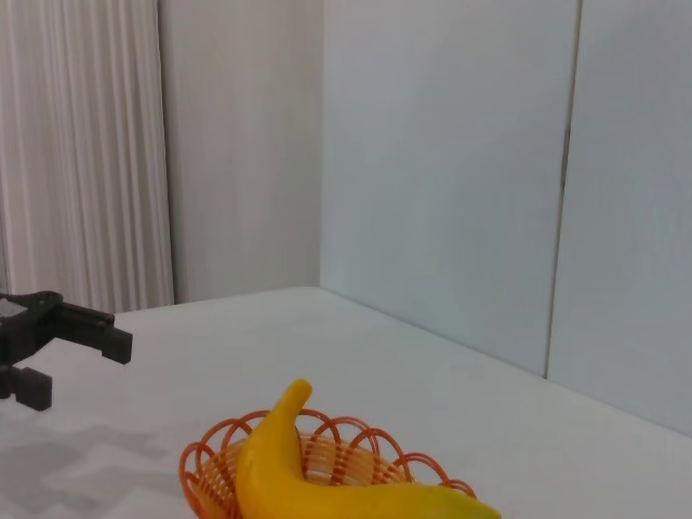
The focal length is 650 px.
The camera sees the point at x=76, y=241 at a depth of fifty-seven inches.
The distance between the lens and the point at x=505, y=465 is eighteen inches.
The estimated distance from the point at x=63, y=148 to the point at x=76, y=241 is eight inches.
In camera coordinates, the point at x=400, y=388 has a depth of twenty-three inches.
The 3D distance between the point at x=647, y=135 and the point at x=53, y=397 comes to twenty inches.
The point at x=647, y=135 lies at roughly nineteen inches from the camera.
